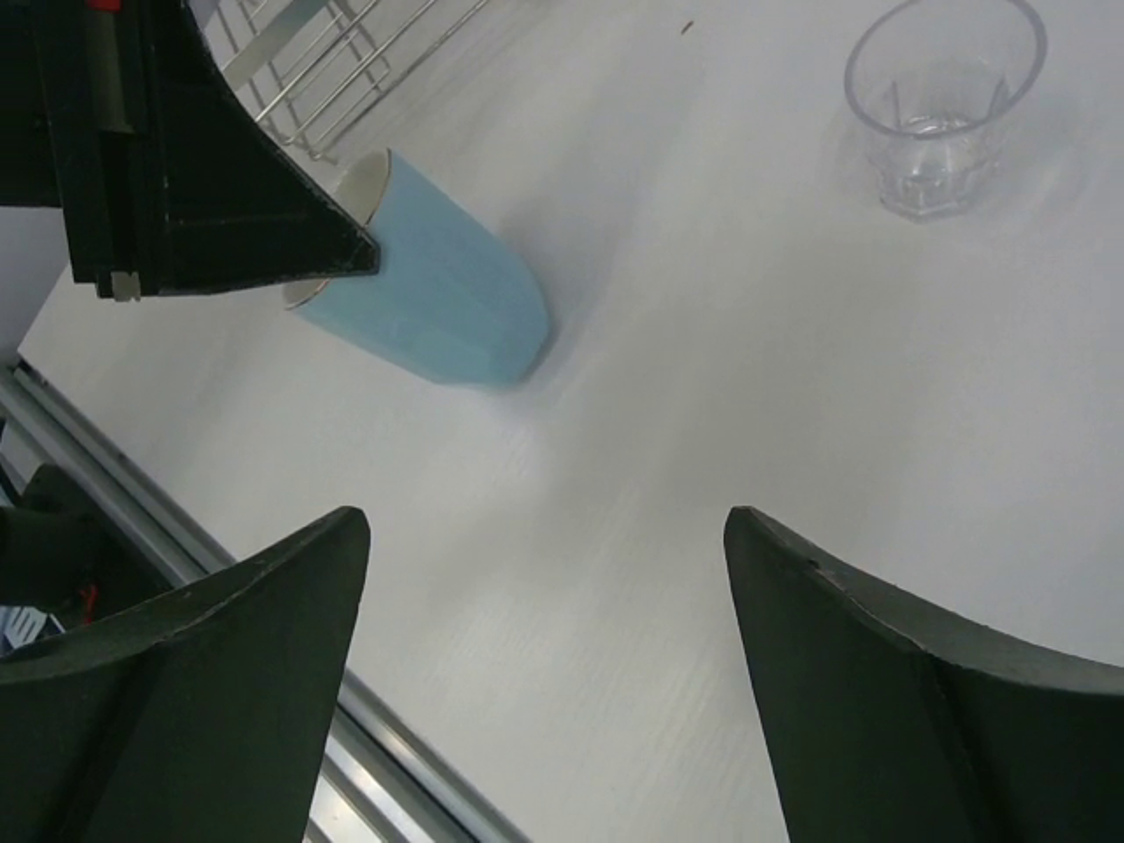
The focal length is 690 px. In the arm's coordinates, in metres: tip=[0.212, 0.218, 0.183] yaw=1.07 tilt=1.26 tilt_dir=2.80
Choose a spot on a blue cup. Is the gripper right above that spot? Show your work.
Blue cup: pixel (439, 299)
Spot straight below the gripper: (717, 597)
Offset right in the picture ≈ -0.092 m
Offset up in the picture ≈ 0.121 m
Picture right, in the arm's axes = (cos(yaw), sin(yaw)) = (cos(1.07), sin(1.07)) = (0.480, 0.877)
Picture up, in the arm's axes = (-sin(yaw), cos(yaw)) = (-0.877, 0.480)
Move = offset right × picture right + offset up × picture up = -0.092 × (0.480, 0.877) + 0.121 × (-0.877, 0.480) = (-0.150, -0.023) m
Target = tip + move = (0.212, 0.218) + (-0.150, -0.023) = (0.062, 0.195) m
Length of the move = √((-0.150)² + (-0.023)²) = 0.152 m
Lined up (within 0.02 m)? 0.152 ≥ 0.02, so no
